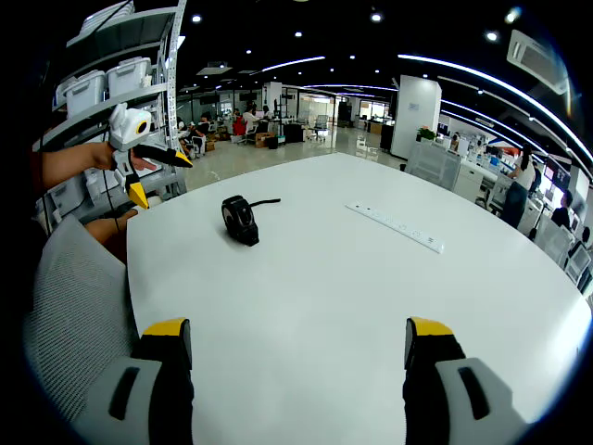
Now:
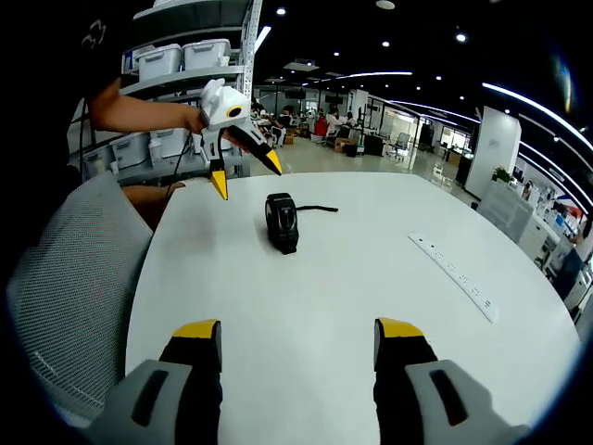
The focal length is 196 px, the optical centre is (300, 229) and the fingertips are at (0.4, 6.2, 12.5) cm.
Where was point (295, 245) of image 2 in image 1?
[257, 237]
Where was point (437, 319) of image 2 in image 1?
[395, 269]
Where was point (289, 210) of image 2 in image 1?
[246, 208]
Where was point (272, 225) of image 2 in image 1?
[234, 225]
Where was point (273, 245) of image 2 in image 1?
[238, 241]
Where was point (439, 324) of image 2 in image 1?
[397, 273]
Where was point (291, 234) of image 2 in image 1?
[251, 227]
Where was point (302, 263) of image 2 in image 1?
[267, 250]
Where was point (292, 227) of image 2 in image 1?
[251, 222]
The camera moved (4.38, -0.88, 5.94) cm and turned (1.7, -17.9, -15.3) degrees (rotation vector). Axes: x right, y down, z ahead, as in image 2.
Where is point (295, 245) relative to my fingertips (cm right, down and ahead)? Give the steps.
Same point in image 1: (257, 237)
Lens distortion: small
Without the rotation = (257, 237) rotated by (-1.7, 17.9, 15.3) degrees = (317, 239)
Shift in x = 317 - 295 = 22 px
Pixels from centre = 317 - 300 = 17 px
Depth = (focal length · move right - pixels from centre · move ahead) / shift = (196 · 4.38 - 17 · 5.94) / 22 = (858.48 - 100.98) / 22 = 757.5 / 22 = 34.4 cm
Right of the camera ≈ -1.0 cm
Down from the camera ≈ 2.9 cm
From the fingertips = (right, down, depth) - fingertips = (-1.0, 2.9, 34.4) - (0.4, 6.2, 12.5) = (-1.4, -3.3, 21.9) cm
Would the fingertips close on that exact spot? no
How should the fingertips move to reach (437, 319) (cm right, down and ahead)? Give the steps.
Same point in image 1: (395, 269)
Lens distortion: too large to triangulate
Depth ≈ 23.4 cm
Right of the camera ≈ 22.1 cm
Down from the camera ≈ 14.4 cm
From the fingertips = (right, down, depth) - fingertips = (22.1, 14.4, 23.4) - (0.4, 6.2, 12.5) = (21.7, 8.2, 10.9) cm
Would the fingertips close on that exact spot? no
